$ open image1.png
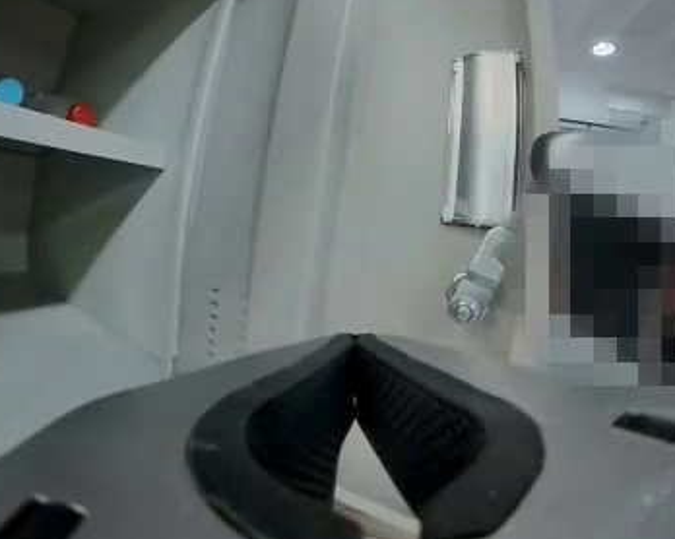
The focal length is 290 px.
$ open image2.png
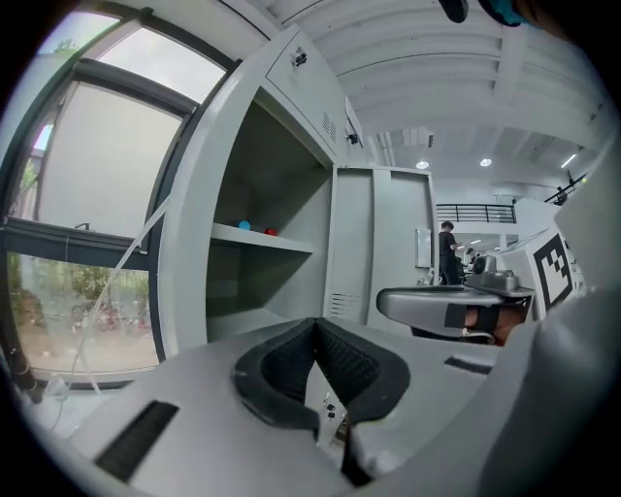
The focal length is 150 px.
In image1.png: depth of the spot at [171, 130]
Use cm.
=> 23.9
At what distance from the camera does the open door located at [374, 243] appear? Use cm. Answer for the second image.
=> 30.6
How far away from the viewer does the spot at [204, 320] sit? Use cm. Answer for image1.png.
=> 26.4
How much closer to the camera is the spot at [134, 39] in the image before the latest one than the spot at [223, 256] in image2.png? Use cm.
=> 26.6
